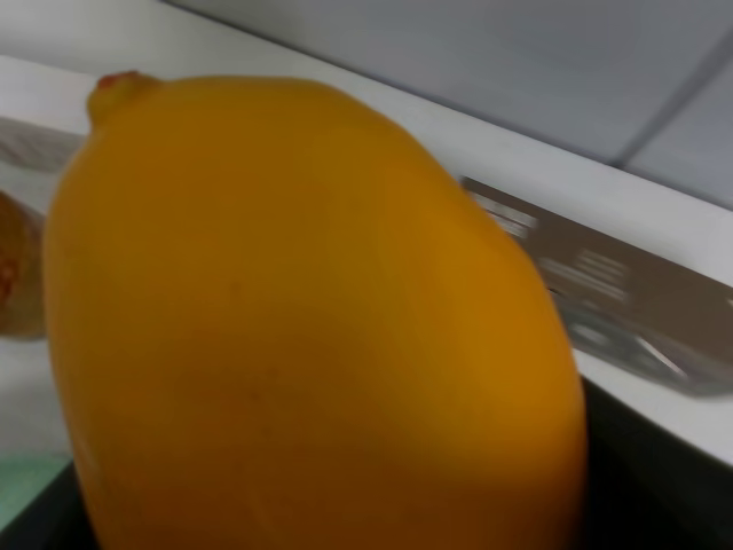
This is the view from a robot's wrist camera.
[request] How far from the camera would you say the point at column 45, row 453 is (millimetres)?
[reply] 323 millimetres.
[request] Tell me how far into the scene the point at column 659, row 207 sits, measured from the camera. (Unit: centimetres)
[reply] 34.8 centimetres.
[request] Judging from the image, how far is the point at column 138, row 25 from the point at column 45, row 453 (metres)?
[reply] 0.227 metres.
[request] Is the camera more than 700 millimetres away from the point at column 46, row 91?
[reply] No.
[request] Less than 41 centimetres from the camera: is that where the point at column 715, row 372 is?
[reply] Yes.
